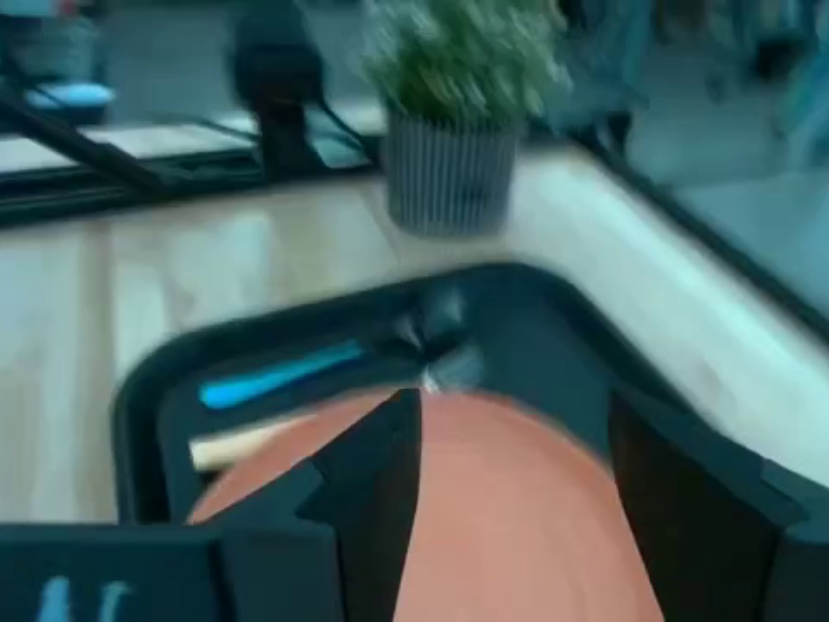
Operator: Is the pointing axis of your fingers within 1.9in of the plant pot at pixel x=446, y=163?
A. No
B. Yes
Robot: B. Yes
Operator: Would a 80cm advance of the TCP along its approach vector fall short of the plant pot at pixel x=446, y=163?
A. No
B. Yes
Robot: A. No
